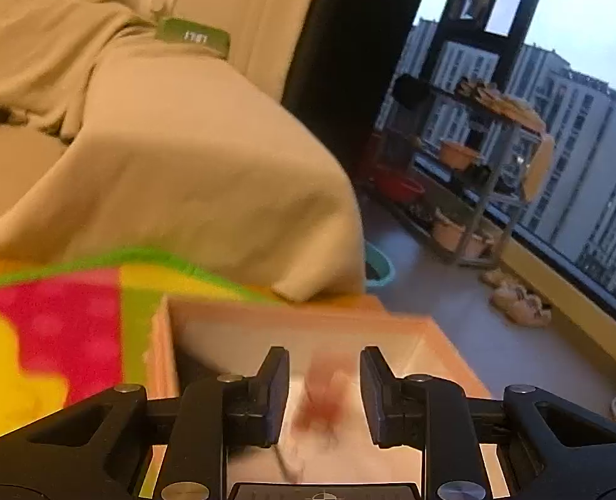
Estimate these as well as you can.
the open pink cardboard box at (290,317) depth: 29.5 centimeters
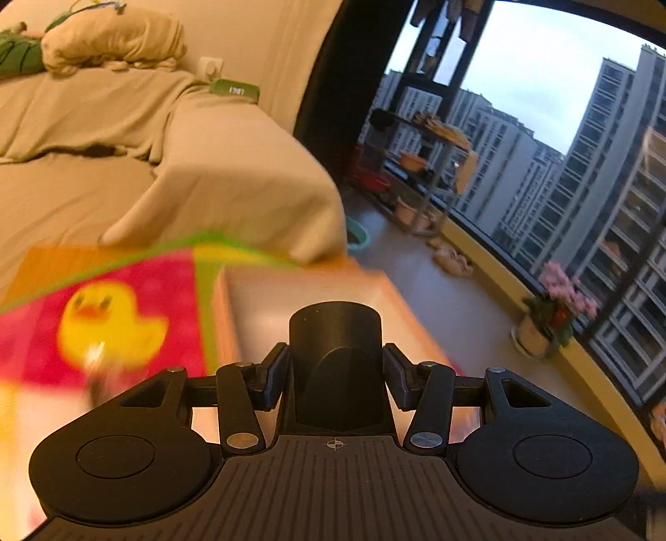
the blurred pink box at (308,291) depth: 34.2 centimeters
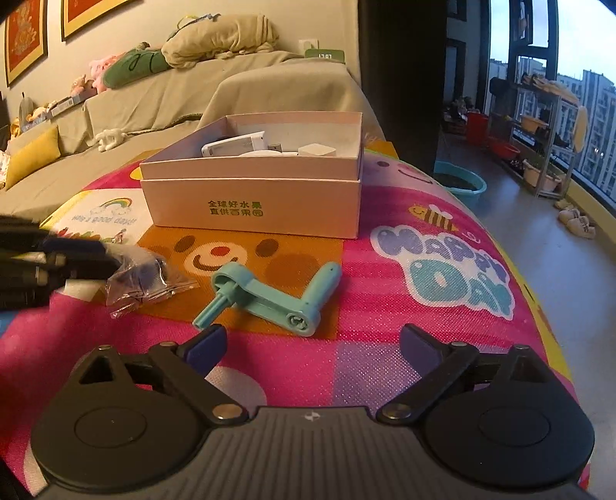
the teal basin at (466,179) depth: 136.1 centimeters
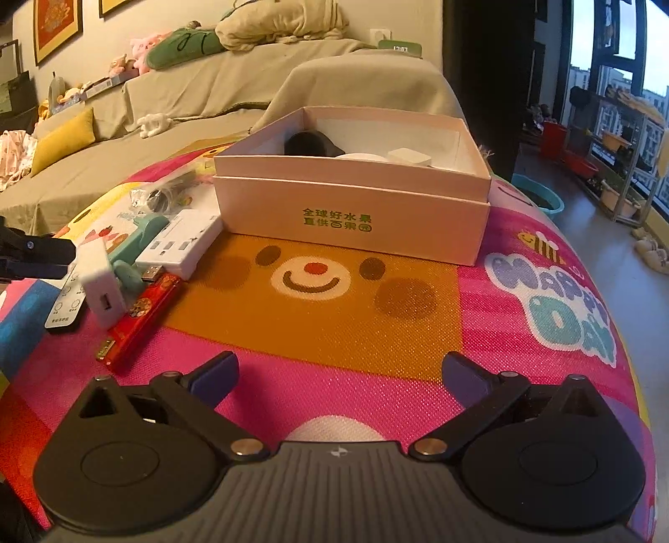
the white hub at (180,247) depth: 20.7 centimeters
